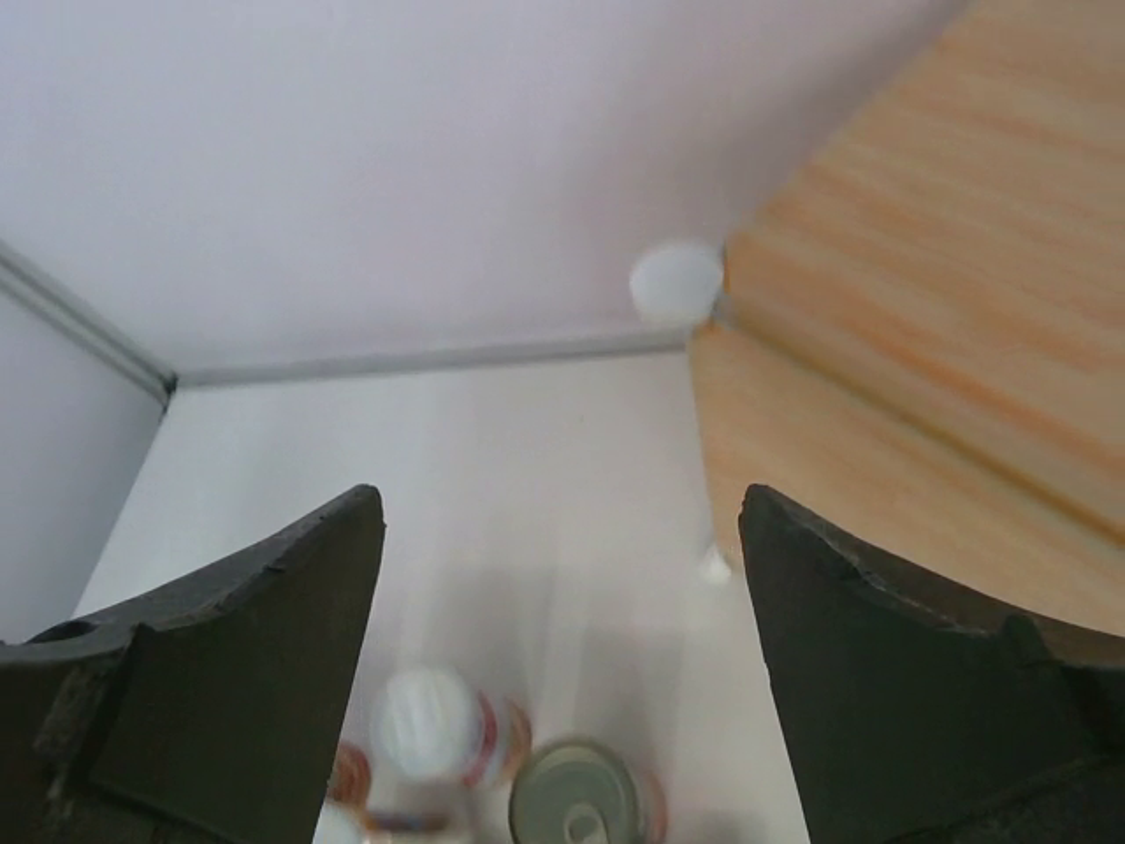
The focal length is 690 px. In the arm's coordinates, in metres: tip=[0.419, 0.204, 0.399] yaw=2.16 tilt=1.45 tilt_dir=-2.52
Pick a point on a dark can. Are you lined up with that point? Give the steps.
Dark can: pixel (575, 792)
Where the gripper would land if lowered vertically: (721, 734)
Offset right in the picture ≈ -0.075 m
Offset up in the picture ≈ -0.040 m
Picture right, in the arm's axes = (cos(yaw), sin(yaw)) = (cos(2.16), sin(2.16)) = (-0.556, 0.831)
Picture up, in the arm's axes = (-sin(yaw), cos(yaw)) = (-0.831, -0.556)
Move = offset right · picture right + offset up · picture up = -0.075 · (-0.556, 0.831) + (-0.040) · (-0.831, -0.556) = (0.075, -0.040) m
Goal = tip + move = (0.419, 0.204) + (0.075, -0.040) = (0.494, 0.164) m
Length of the move = √(0.075² + (-0.040)²) = 0.085 m
Lined up (within 0.02 m)? 0.085 ≥ 0.02, so no
